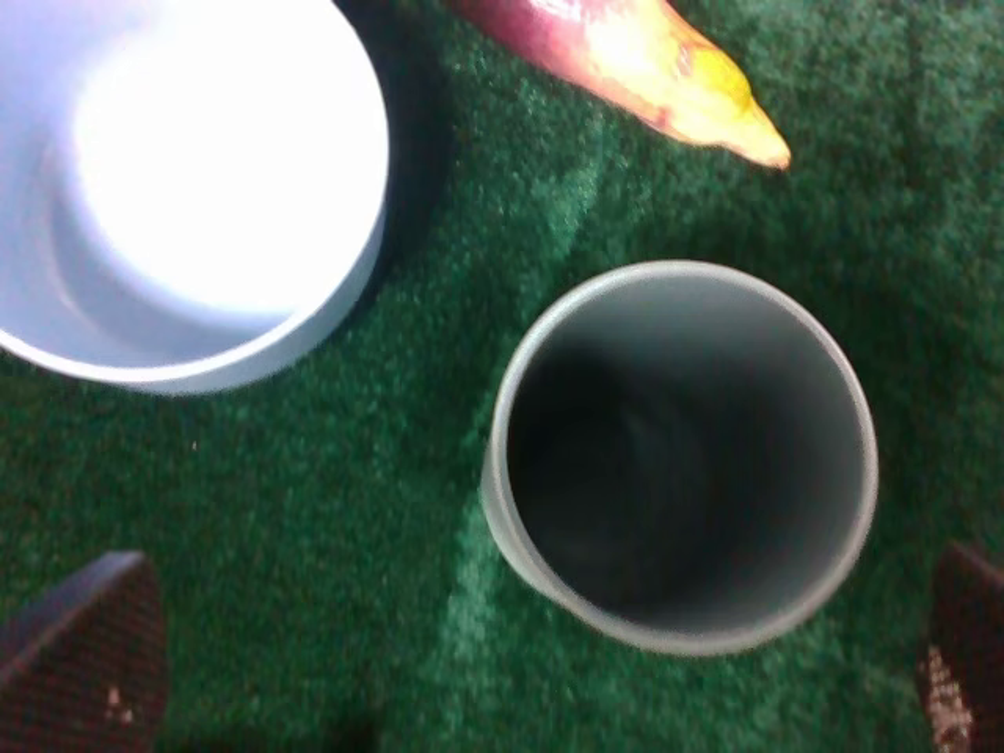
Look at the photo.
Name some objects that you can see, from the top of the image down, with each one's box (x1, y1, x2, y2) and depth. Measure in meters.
- light blue cup: [0, 0, 389, 394], 0.273 m
- red yellow toy vegetable: [446, 0, 791, 169], 0.263 m
- gray cup: [482, 260, 878, 656], 0.261 m

